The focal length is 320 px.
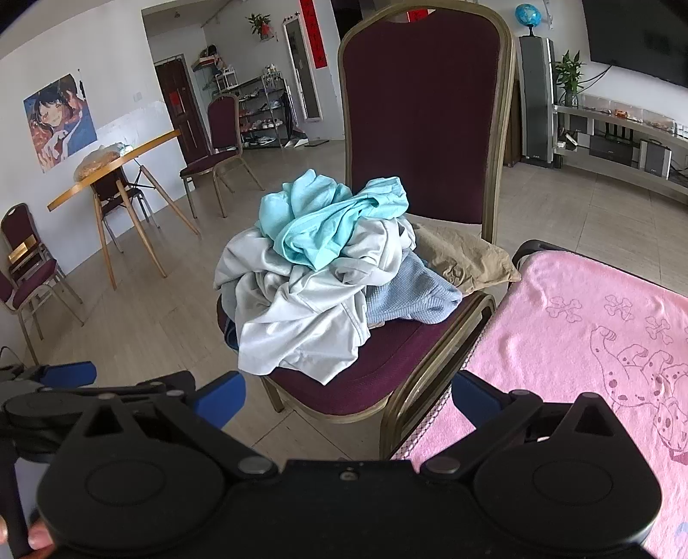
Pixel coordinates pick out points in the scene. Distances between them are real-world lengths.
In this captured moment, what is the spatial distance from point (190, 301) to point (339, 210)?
4.060ft

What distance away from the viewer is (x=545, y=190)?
5.150 ft

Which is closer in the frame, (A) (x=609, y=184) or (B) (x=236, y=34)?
(A) (x=609, y=184)

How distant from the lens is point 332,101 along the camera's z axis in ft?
10.128

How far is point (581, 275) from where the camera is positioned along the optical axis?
484 mm

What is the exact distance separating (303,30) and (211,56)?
6.830 ft

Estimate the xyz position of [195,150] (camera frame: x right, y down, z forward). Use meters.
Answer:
(-2.522, -2.409, 4.370)

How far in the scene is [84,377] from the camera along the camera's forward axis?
0.543 ft

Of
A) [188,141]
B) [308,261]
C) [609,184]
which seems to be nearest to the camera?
[308,261]

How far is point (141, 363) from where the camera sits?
1.096 m

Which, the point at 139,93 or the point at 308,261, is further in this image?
the point at 139,93

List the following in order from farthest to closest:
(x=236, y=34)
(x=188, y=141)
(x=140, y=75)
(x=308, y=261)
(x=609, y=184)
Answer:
1. (x=188, y=141)
2. (x=236, y=34)
3. (x=140, y=75)
4. (x=609, y=184)
5. (x=308, y=261)

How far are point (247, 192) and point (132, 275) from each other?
1164 mm

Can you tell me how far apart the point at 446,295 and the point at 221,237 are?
177.5 centimetres

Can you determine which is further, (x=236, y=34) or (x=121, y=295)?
(x=236, y=34)

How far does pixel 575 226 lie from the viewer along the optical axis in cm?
124.1

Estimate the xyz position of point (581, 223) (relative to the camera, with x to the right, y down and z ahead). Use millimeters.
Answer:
(1154, -368, 1254)

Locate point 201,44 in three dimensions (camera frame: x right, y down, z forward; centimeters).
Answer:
(-240.6, -410.9, 351.3)

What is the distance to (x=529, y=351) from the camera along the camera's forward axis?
1.310 feet

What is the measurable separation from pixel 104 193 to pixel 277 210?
2299 millimetres

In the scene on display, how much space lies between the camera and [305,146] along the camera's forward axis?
3426mm

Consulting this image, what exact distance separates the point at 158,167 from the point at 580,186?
3699 mm

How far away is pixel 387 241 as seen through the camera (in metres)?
0.361
